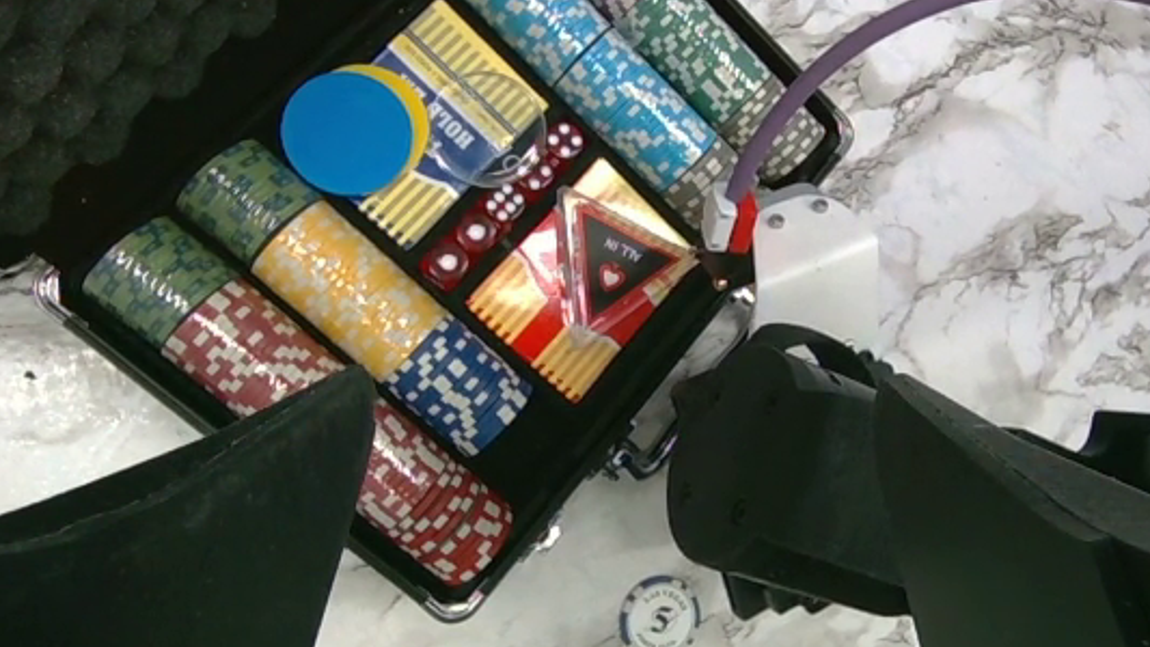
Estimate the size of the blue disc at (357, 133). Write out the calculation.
Actual size ≈ 5.0 cm
Edges: (281, 133), (413, 133)
Size in the image = 413 − 281 = 132 px
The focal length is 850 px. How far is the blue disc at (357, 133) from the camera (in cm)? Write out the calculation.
Distance from the camera = focal length × actual size ÷ size in the image = 850 × 5.0 ÷ 132 = 32.2 cm
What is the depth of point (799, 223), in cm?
31.0
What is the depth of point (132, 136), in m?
0.30
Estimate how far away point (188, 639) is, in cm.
9.3
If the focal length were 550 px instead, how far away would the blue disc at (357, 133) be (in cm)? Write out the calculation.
Distance from the camera = focal length × actual size ÷ size in the image = 550 × 5.0 ÷ 132 = 20.8 cm
